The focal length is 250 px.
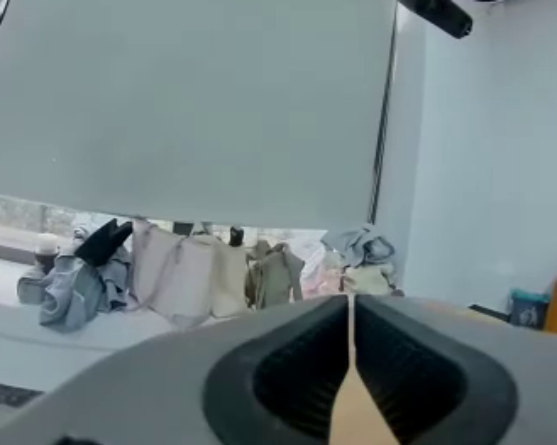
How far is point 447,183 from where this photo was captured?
1.20 meters

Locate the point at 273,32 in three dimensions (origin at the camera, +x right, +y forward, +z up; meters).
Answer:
(-0.060, 0.896, 0.786)

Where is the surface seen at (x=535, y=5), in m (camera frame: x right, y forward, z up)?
(1.949, 0.847, 1.641)

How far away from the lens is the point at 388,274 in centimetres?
106.2

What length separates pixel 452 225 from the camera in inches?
51.09

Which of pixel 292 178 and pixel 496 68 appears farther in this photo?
pixel 496 68

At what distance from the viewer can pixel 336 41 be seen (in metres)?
1.02

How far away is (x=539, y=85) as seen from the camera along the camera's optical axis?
3.356 ft

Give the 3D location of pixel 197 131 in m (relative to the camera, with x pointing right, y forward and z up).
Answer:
(-0.302, 0.884, 0.315)

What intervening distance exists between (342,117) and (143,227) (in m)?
0.96

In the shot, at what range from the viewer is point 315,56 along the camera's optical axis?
1.00 meters

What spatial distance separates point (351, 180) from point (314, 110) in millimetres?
396

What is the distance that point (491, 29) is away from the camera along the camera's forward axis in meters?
1.24

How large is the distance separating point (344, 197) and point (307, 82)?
1.909 ft

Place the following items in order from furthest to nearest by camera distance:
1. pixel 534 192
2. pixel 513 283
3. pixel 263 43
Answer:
pixel 513 283, pixel 534 192, pixel 263 43

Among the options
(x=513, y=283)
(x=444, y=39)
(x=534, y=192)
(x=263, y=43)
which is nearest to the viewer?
(x=263, y=43)

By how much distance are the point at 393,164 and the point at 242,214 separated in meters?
0.77

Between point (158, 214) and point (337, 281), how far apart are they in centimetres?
74.5

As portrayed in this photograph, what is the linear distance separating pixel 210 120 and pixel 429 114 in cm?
103.4

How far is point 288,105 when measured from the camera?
1003 mm

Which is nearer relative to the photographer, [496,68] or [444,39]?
[444,39]

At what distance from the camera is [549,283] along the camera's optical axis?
43.85 inches
